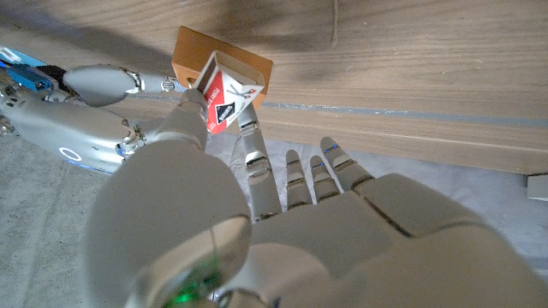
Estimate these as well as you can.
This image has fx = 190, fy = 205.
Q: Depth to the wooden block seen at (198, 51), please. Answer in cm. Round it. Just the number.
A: 20
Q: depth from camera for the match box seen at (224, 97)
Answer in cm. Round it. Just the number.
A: 13
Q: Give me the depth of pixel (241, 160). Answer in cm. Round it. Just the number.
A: 64
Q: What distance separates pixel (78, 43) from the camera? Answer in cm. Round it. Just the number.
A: 27
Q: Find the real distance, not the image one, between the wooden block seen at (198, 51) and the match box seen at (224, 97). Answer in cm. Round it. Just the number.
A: 10
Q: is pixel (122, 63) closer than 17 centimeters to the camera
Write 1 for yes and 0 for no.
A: 0
